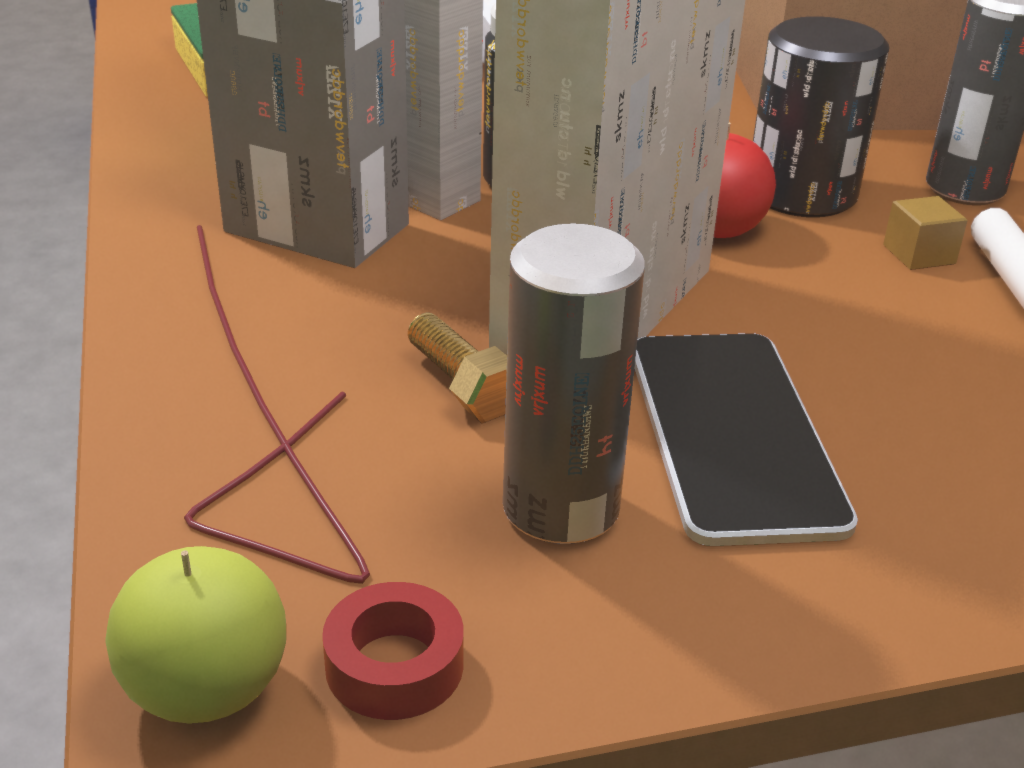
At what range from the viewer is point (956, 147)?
2.676 feet

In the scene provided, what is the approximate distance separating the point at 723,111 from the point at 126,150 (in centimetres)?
42.5

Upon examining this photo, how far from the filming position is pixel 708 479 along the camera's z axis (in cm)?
57.6

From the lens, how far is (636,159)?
0.596 meters

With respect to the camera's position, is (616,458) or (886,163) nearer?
(616,458)

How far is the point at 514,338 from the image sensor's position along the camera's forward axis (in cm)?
50.1

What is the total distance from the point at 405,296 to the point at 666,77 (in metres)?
0.205

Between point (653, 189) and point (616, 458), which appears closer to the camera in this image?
point (616, 458)

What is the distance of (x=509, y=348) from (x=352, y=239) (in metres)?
0.249

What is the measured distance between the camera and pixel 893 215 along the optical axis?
76.7 centimetres

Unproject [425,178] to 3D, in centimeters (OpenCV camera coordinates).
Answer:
(-5.4, -12.9, 78.6)

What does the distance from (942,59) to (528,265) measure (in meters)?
0.554

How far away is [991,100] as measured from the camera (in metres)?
0.789

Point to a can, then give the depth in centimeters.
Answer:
[569, 379], 49.5 centimeters

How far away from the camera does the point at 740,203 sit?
0.749 meters

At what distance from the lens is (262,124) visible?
71.7 centimetres

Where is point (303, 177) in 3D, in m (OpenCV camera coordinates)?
(-0.120, -0.119, 0.723)

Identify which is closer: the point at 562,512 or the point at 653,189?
the point at 562,512
